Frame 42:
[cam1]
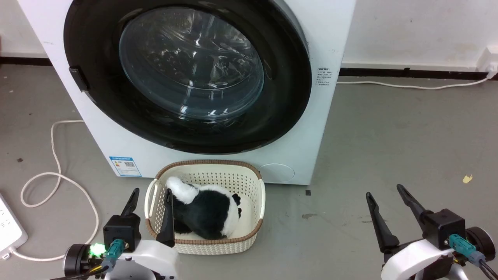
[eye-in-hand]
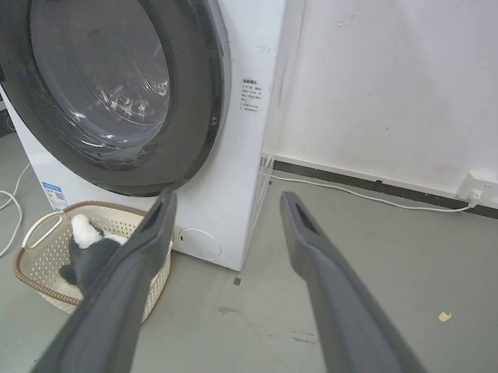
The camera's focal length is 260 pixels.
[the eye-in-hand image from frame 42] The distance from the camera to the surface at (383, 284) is 71.0cm.
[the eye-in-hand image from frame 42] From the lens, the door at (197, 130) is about 38.7cm away.
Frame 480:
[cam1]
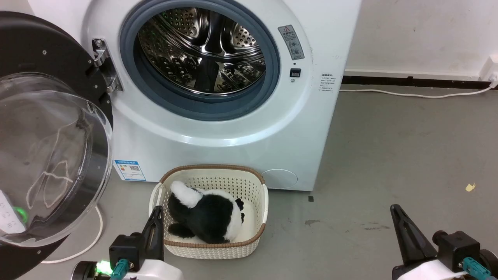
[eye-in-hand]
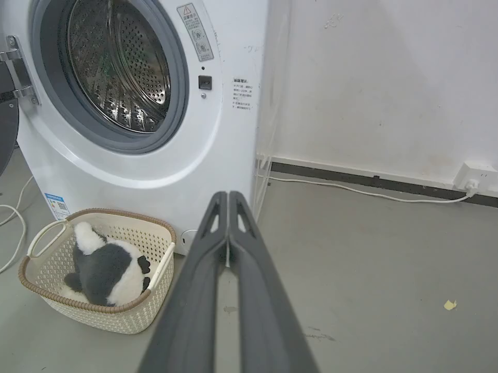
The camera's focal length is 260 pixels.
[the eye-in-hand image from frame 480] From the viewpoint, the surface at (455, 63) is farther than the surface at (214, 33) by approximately 40.7cm.
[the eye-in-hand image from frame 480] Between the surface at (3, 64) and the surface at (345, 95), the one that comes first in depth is the surface at (3, 64).
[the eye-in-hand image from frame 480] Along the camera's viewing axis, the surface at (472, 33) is 71.6cm out.
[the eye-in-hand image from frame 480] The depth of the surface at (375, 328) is 59.9cm.
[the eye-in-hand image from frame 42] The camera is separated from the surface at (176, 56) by 34.1cm.
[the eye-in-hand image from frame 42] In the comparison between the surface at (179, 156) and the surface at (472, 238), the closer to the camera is the surface at (179, 156).
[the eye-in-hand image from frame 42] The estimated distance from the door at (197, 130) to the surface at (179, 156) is 6.6cm.
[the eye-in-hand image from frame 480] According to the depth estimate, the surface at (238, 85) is 39.1cm from the camera.
